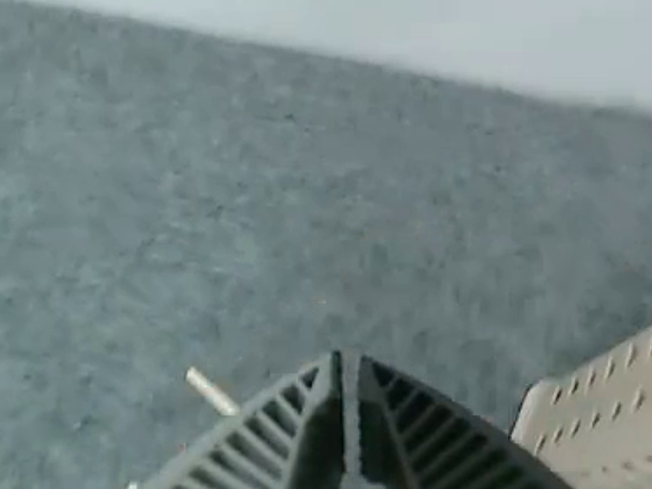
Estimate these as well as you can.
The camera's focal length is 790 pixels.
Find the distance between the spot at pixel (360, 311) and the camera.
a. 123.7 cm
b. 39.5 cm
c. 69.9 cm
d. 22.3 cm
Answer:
b
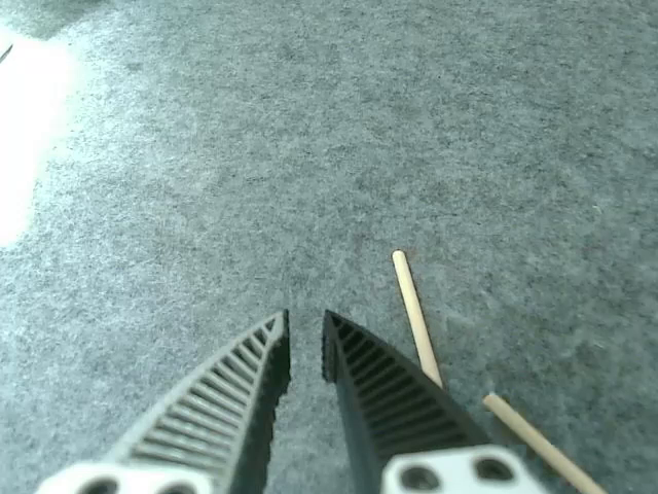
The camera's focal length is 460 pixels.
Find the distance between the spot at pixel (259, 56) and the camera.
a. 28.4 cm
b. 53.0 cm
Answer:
a
